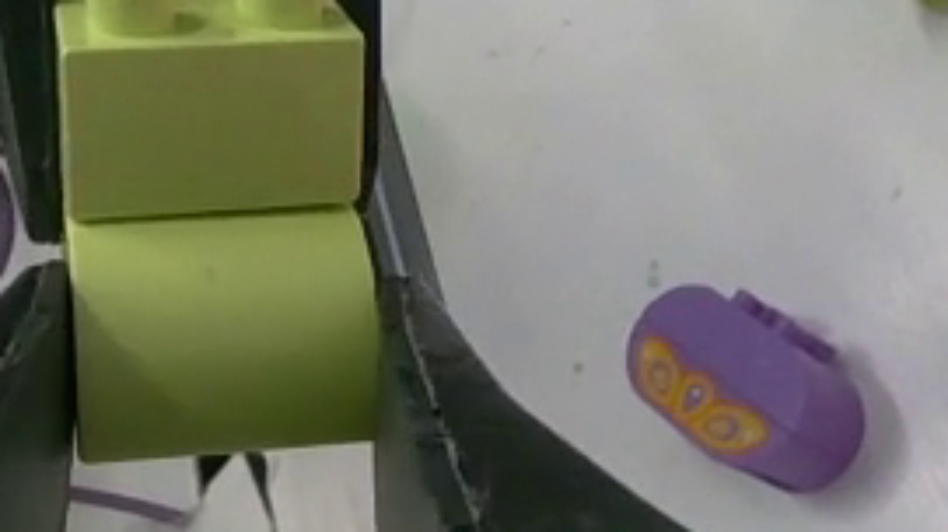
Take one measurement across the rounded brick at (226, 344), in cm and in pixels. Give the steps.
True span ≈ 2.4 cm
Endpoints: (218, 219), (233, 449)
Apparent span = √((233 - 218)² + (449 - 219)²) = 230 px
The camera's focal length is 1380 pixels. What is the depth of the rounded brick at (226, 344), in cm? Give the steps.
Distance from the camera = focal length · true span / apparent span = 1380 · 2.4 / 230 = 14.4 cm
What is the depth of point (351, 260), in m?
0.145
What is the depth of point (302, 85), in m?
0.144
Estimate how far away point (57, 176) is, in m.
0.156
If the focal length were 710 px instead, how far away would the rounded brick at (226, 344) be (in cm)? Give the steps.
Distance from the camera = focal length · true span / apparent span = 710 · 2.4 / 230 = 7.4 cm
